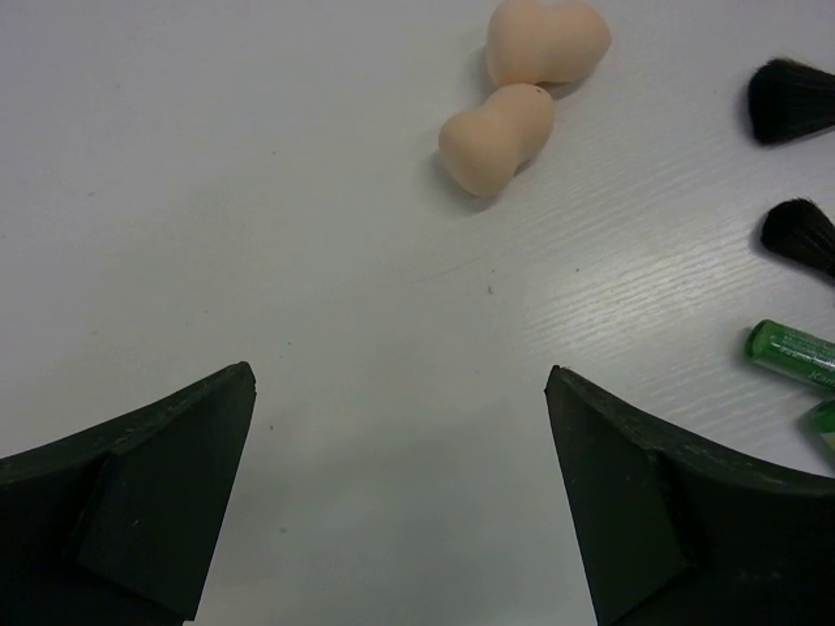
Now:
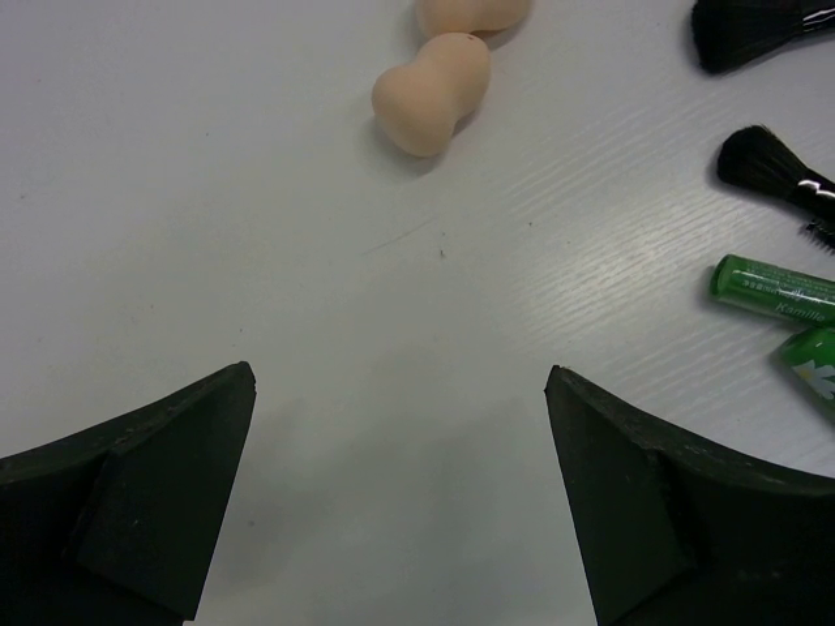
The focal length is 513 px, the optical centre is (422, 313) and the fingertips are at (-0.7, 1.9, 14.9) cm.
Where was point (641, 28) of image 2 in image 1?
[698, 93]
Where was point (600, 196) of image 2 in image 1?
[647, 249]
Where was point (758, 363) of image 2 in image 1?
[786, 425]
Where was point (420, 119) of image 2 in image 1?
[483, 162]
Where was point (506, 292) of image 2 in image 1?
[548, 333]
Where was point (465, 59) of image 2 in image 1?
[531, 109]
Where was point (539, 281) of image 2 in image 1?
[580, 325]
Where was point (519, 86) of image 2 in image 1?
[578, 137]
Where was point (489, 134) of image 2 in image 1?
[545, 180]
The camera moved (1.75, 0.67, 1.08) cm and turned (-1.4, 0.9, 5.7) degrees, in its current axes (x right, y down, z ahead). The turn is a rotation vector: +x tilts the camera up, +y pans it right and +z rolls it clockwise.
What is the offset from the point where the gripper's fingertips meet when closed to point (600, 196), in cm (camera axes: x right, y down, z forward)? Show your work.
Same point in image 1: (647, 249)
Lens distortion: small
Corrected for the turn = (647, 249) rotated by (1.4, -0.9, -5.7) degrees = (630, 215)
Parallax in x = 630 − 600 = 30 px
Pixels from centre = 630 − 422 = 208 px
Depth = (focal length × move right − pixels from centre × move ahead) / parallax = (513 × 1.75 − 208 × 1.08) / 30 = (897.75 − 224.64) / 30 = 673.11 / 30 = 22.4 cm
Right of the camera = (x − centre x) × depth / focal length = (600 − 422) × 22.4 / 513 = 7.8 cm
Down from the camera = (y − centre y) × depth / focal length = (196 − 313) × 22.4 / 513 = -5.1 cm
Offset = (right, down, depth) − fingertips = (7.8, -5.1, 22.4) − (-0.7, 1.9, 14.9) = (8.5, -7.0, 7.5) cm
Between the fingers? no
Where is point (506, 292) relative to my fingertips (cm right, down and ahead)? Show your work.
Same point in image 1: (548, 333)
Lens distortion: small
Corrected for the turn = (548, 333) rotated by (1.4, -0.9, -5.7) degrees = (540, 308)
Parallax in x = 540 − 506 = 34 px
Pixels from centre = 540 − 422 = 118 px
Depth = (focal length × move right − pixels from centre × move ahead) / parallax = (513 × 1.75 − 118 × 1.08) / 34 = (897.75 − 127.44) / 34 = 770.31 / 34 = 22.7 cm
Right of the camera = (x − centre x) × depth / focal length = (506 − 422) × 22.7 / 513 = 3.7 cm
Down from the camera = (y − centre y) × depth / focal length = (292 − 313) × 22.7 / 513 = -0.9 cm
Offset = (right, down, depth) − fingertips = (3.7, -0.9, 22.7) − (-0.7, 1.9, 14.9) = (4.4, -2.8, 7.8) cm
Between the fingers? no
